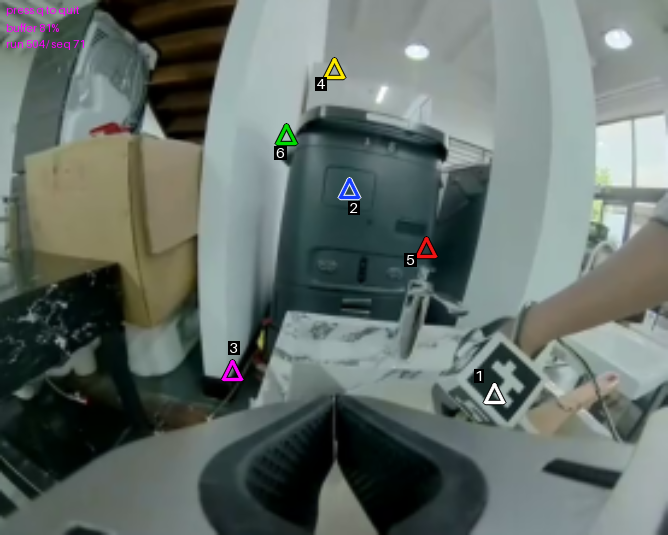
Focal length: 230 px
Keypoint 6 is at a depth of 48.4 inches.
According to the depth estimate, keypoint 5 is 31.6 inches from the camera.
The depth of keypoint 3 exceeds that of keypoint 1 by 24.3 inches.
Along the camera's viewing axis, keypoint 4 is 63.7 inches out.
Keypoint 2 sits 28.6 inches from the camera.
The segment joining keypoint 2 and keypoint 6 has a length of 30.8 inches.
